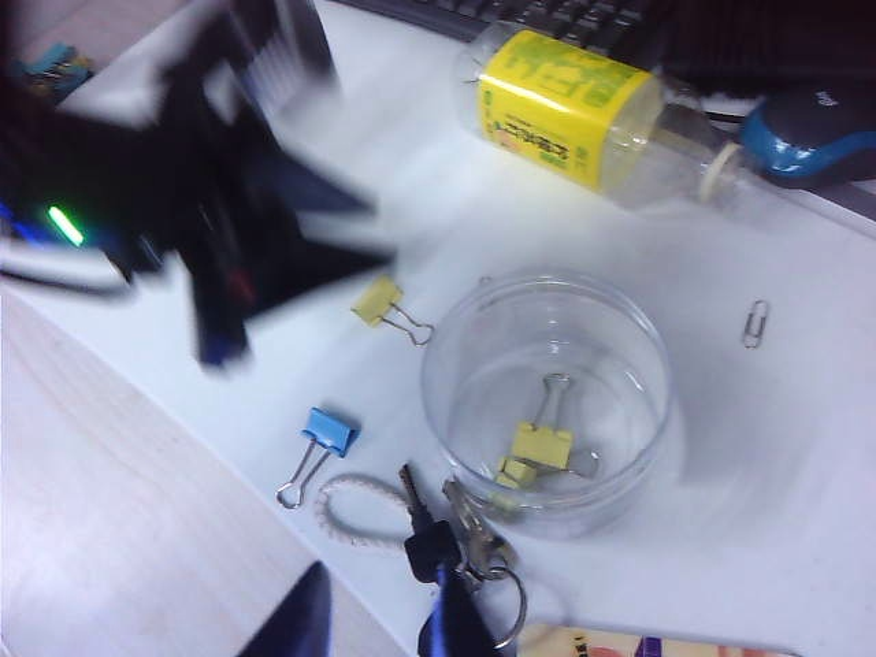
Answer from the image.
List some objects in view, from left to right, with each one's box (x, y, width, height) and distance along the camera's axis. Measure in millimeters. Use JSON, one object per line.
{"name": "blue binder clip", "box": [276, 408, 84, 101], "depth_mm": 308}
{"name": "yellow binder clip", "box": [352, 275, 82, 71], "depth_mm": 350}
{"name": "bunch of keys", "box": [400, 465, 127, 192], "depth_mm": 266}
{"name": "clear plastic jar", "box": [422, 271, 251, 267], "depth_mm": 320}
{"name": "plastic bottle", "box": [457, 23, 285, 184], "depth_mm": 318}
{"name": "yellow binder clip", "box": [495, 456, 42, 33], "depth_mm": 278}
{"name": "yellow binder clip", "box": [511, 374, 63, 95], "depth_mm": 283}
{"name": "blue computer mouse", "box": [740, 82, 136, 107], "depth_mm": 307}
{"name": "silver paper clip", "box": [742, 300, 29, 49], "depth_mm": 304}

